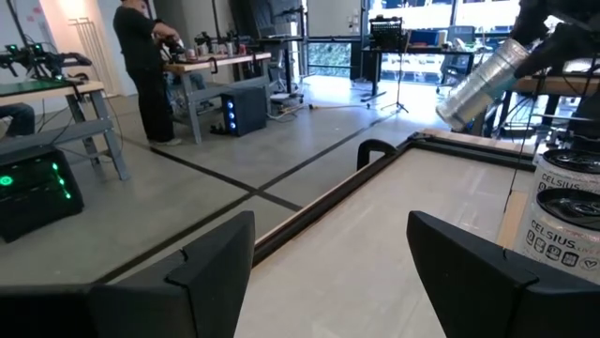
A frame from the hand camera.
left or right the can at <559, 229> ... Right.
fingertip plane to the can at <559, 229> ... 8.0 cm.
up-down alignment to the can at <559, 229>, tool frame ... 5.0 cm down.
